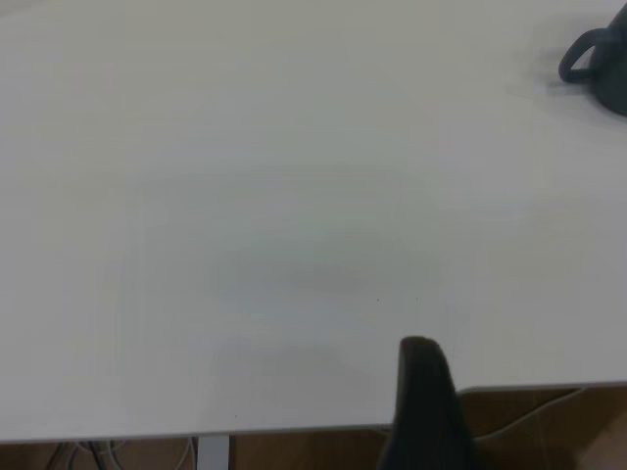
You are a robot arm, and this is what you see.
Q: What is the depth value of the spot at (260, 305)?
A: 48.3 centimeters
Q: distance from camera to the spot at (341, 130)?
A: 55.7 centimeters
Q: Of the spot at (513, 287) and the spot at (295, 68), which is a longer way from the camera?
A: The spot at (295, 68)
